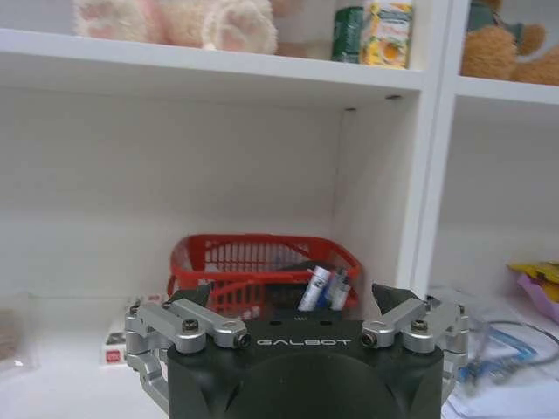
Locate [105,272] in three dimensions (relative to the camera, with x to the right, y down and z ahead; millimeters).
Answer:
(-280, 101, 560)

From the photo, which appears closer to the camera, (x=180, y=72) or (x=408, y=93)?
(x=180, y=72)

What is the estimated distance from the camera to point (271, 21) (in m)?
0.321

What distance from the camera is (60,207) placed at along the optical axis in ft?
1.741

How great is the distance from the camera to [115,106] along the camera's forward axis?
1.685 feet

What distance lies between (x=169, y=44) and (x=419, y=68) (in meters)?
0.270

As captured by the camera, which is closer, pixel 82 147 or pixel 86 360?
pixel 86 360

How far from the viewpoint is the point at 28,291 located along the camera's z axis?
54.8 cm

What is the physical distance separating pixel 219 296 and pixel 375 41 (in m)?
0.329

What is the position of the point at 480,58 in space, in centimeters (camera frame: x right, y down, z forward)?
(21.4, -16.0, 35.2)

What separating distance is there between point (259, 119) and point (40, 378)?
44.1 cm

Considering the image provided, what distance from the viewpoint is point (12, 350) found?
405 mm

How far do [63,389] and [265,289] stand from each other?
236mm

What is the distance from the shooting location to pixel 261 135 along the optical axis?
0.553m

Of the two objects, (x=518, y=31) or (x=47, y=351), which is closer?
(x=47, y=351)

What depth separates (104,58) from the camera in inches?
11.36

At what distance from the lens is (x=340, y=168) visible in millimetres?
566
